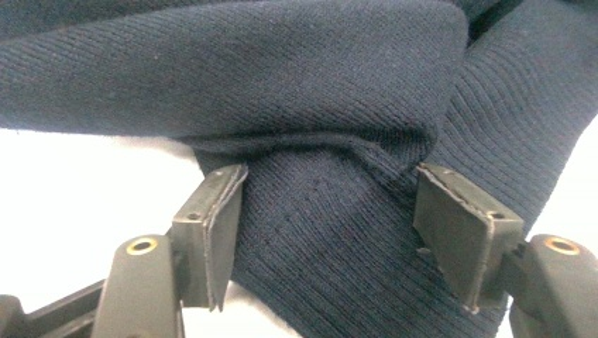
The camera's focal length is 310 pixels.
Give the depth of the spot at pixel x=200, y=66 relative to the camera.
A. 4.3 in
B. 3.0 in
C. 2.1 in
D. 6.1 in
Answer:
A.
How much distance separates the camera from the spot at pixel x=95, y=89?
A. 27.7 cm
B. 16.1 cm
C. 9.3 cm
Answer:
C.
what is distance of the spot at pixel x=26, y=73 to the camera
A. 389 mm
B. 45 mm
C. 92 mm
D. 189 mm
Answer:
C.
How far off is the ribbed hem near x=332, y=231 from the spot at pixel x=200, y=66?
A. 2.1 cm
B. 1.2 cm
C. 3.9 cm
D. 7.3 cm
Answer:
D.
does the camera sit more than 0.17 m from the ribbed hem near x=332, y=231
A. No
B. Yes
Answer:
A.
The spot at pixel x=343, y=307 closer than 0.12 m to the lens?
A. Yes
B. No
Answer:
A.
